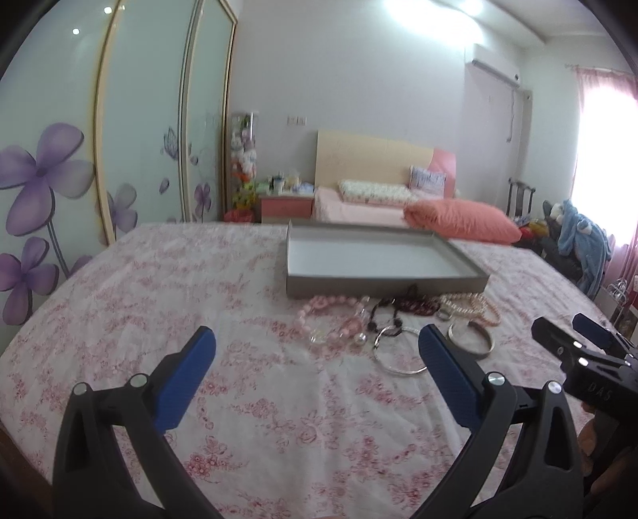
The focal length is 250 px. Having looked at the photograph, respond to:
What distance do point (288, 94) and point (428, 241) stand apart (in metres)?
2.103

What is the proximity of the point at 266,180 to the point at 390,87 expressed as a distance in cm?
156.3

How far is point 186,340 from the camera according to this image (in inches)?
8.84

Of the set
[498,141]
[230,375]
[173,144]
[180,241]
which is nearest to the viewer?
[230,375]

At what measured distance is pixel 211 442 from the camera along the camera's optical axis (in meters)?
0.134

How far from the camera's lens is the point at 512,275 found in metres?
0.415

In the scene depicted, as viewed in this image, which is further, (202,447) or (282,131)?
(282,131)

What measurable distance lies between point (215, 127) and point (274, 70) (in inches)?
31.14

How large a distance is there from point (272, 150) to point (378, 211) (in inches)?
46.00

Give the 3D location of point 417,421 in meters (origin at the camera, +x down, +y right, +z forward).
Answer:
(0.137, 0.085, 0.163)

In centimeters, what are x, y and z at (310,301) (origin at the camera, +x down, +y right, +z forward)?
(4.9, -0.9, 29.5)

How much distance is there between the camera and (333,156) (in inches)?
83.76

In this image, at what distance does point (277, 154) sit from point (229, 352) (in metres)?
2.237

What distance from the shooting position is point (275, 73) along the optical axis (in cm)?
177.6

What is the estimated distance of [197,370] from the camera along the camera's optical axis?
0.084 meters

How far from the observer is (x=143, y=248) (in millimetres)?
396

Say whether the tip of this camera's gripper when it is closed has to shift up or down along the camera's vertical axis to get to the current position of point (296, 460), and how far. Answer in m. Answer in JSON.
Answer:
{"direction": "down", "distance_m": 0.109}

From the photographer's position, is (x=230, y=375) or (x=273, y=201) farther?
(x=273, y=201)

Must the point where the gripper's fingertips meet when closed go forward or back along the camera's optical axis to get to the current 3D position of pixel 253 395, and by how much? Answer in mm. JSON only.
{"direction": "forward", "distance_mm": 51}

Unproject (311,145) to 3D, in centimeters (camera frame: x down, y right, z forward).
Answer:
(-108.7, -6.3, 213.4)

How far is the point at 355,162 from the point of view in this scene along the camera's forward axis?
2.160 m

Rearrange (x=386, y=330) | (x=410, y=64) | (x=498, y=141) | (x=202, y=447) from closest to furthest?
(x=202, y=447)
(x=386, y=330)
(x=410, y=64)
(x=498, y=141)

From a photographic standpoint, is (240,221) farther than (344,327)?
Yes

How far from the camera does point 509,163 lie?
7.373 feet

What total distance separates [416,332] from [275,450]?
202 mm

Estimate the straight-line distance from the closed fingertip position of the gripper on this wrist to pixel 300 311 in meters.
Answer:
0.148

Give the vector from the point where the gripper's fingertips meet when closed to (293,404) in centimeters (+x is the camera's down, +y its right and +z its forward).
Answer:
(8.5, -2.0, 4.8)
